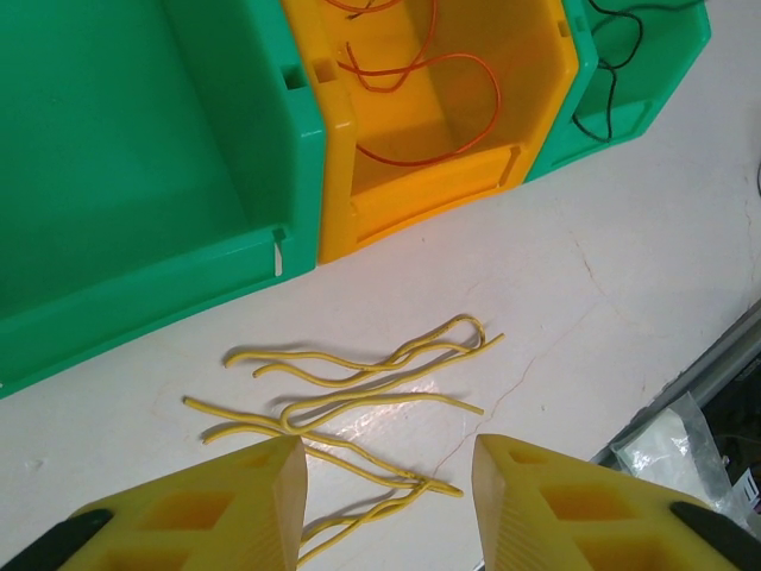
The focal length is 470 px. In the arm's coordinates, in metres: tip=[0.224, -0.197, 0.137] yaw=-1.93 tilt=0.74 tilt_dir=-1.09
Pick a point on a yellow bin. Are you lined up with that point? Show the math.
Yellow bin: pixel (392, 198)
Spot straight below the gripper: (241, 388)
Gap right in the picture ≈ 0.047 m
Gap up in the picture ≈ 0.075 m
Picture right, in the arm's axes = (cos(yaw), sin(yaw)) = (cos(-1.93), sin(-1.93)) = (-0.352, -0.936)
Picture up, in the arm's axes = (-sin(yaw), cos(yaw)) = (0.936, -0.352)
Move = gap right × picture right + gap up × picture up = 0.047 × (-0.352, -0.936) + 0.075 × (0.936, -0.352) = (0.054, -0.070) m
New position = tip + move = (0.224, -0.197) + (0.054, -0.070) = (0.278, -0.267) m
Length of the move = √(0.054² + (-0.070)²) = 0.088 m
Lined up (within 0.02 m)? 0.088 ≥ 0.02, so no
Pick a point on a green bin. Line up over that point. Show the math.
Green bin: pixel (648, 101)
Spot straight below the gripper: (241, 388)
Gap right in the picture ≈ 0.221 m
Gap up in the picture ≈ 0.152 m
Picture right, in the arm's axes = (cos(yaw), sin(yaw)) = (cos(-1.93), sin(-1.93)) = (-0.352, -0.936)
Picture up, in the arm's axes = (-sin(yaw), cos(yaw)) = (0.936, -0.352)
Move = gap right × picture right + gap up × picture up = 0.221 × (-0.352, -0.936) + 0.152 × (0.936, -0.352) = (0.064, -0.260) m
New position = tip + move = (0.224, -0.197) + (0.064, -0.260) = (0.288, -0.457) m
Length of the move = √(0.064² + (-0.260)²) = 0.268 m
Lined up already (within 0.02 m)? 0.268 ≥ 0.02, so no
